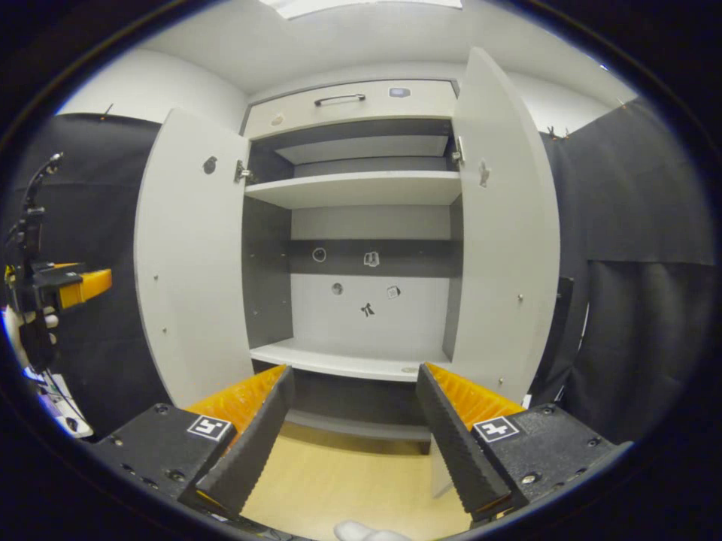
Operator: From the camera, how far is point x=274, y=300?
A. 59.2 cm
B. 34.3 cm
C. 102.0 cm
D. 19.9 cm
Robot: A
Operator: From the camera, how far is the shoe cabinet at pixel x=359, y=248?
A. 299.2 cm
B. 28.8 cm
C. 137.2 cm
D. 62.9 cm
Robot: D
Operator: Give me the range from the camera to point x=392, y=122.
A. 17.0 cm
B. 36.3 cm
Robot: B
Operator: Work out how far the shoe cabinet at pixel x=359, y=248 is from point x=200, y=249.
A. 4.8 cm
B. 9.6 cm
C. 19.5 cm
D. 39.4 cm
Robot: D
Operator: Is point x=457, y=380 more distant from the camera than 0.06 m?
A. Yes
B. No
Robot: A
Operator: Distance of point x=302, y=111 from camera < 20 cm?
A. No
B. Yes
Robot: A
